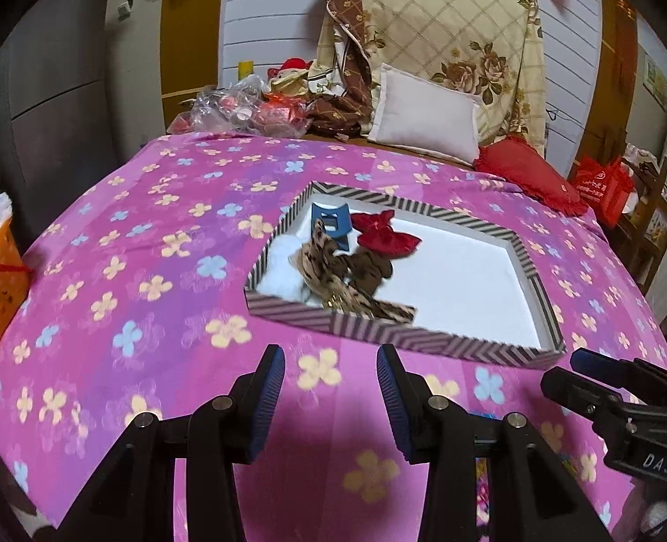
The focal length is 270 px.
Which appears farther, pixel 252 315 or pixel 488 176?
pixel 488 176

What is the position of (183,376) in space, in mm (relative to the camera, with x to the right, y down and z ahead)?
(-124, 86, 189)

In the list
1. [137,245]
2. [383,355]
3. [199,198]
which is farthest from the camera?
[199,198]

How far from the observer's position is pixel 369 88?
82.2 cm

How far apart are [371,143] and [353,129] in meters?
0.075

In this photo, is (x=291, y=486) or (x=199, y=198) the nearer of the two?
(x=291, y=486)

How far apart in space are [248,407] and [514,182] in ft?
2.781

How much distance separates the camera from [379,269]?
0.283 m

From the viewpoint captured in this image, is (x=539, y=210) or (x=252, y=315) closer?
(x=252, y=315)

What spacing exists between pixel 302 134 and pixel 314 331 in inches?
27.39

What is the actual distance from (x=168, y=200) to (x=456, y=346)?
469 mm

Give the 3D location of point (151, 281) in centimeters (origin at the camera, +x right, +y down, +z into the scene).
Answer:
(-20.8, 1.0, 26.0)

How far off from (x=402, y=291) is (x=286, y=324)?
0.416 ft

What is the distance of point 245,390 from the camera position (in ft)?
0.272

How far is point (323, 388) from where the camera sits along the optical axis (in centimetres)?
19.9

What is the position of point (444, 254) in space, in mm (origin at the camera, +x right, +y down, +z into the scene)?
(147, -22, 338)

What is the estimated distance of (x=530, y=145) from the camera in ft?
2.612

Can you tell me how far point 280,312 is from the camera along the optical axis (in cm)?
22.8

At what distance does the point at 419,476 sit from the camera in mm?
148

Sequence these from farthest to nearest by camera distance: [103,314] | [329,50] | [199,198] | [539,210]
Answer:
[329,50]
[539,210]
[199,198]
[103,314]

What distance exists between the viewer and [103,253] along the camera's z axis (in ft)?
0.930

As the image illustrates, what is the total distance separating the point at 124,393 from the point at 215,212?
0.282 metres

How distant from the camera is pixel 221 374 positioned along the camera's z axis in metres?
0.196
